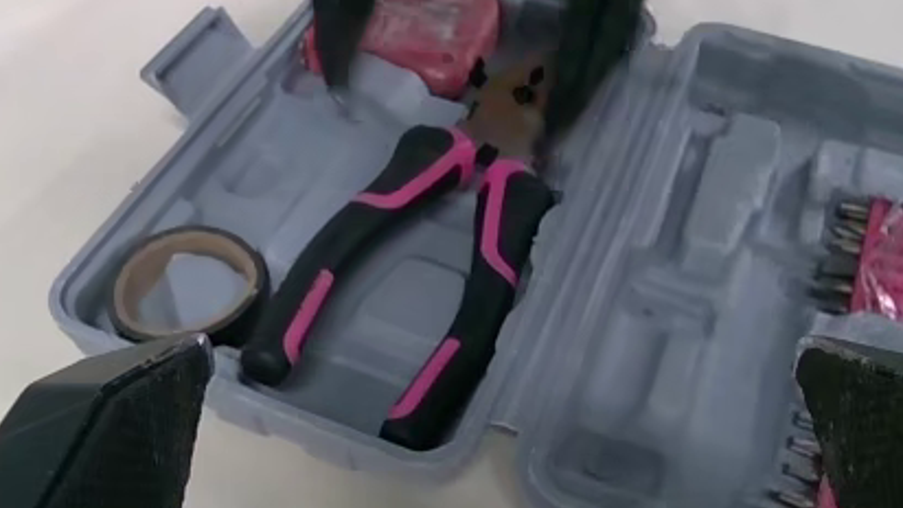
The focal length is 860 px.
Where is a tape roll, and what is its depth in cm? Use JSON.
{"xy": [147, 261], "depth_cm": 24.1}
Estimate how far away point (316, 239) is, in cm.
23.9
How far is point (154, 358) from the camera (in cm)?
8.7
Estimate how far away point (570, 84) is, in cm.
24.4
